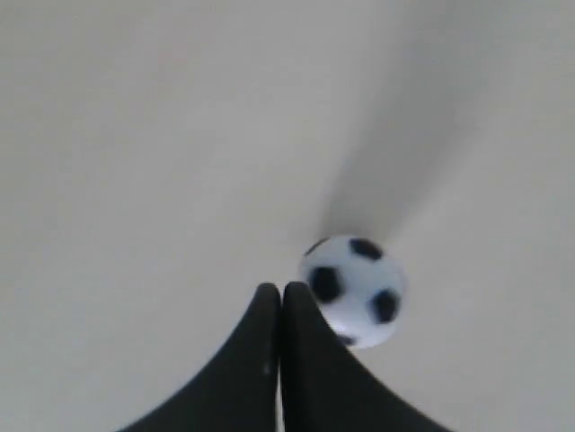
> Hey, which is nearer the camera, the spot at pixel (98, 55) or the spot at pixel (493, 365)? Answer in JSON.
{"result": "spot at pixel (98, 55)"}
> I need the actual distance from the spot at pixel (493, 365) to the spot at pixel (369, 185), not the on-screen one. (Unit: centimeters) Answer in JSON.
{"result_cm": 9.7}
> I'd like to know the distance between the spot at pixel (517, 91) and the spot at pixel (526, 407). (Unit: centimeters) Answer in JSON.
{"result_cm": 13.5}
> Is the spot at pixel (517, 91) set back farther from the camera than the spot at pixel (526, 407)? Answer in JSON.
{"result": false}
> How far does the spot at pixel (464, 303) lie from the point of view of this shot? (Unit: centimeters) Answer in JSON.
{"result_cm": 17.1}
